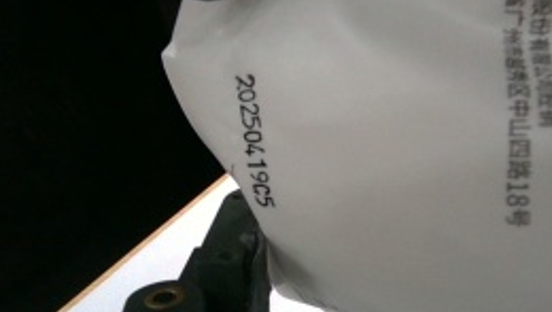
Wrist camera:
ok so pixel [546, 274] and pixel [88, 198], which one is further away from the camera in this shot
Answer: pixel [88, 198]
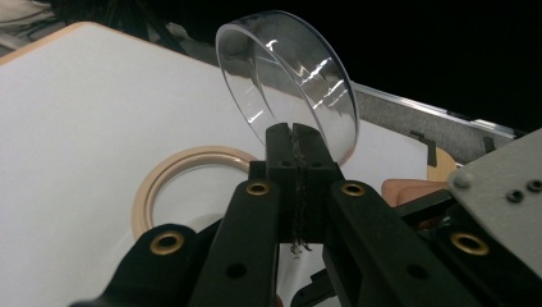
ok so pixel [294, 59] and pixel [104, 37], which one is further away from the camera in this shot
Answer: pixel [104, 37]
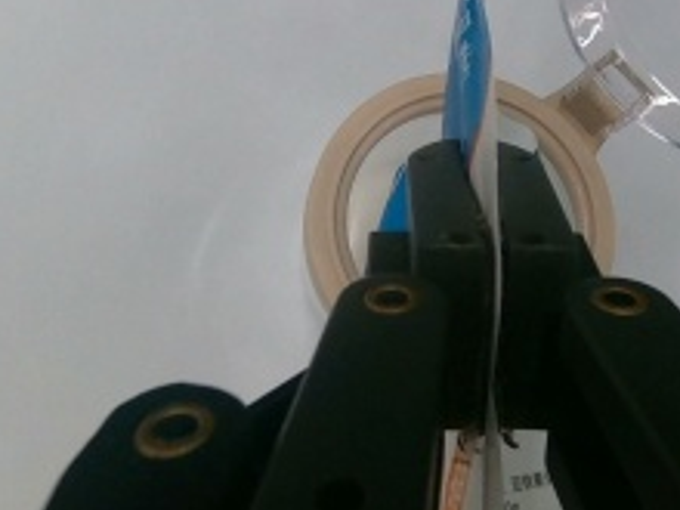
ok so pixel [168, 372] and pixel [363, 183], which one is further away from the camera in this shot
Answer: pixel [168, 372]
